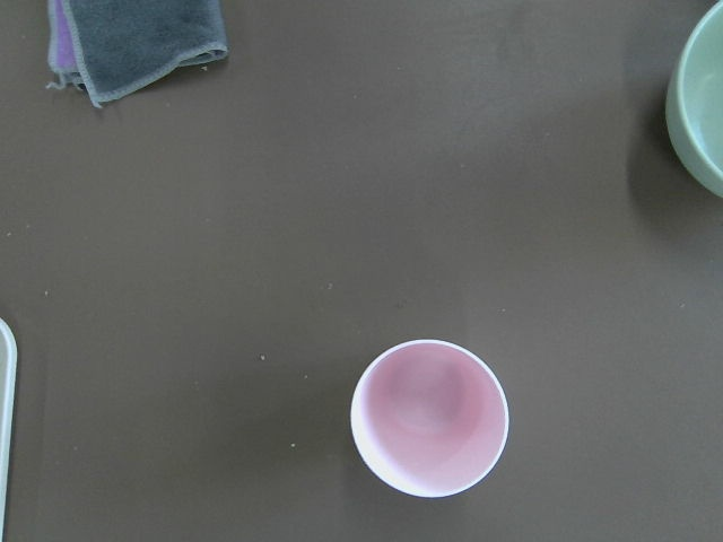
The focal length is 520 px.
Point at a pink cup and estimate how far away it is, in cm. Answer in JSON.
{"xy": [429, 417], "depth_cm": 33.5}
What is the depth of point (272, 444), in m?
0.345
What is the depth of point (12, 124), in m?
0.383
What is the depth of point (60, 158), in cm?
37.7
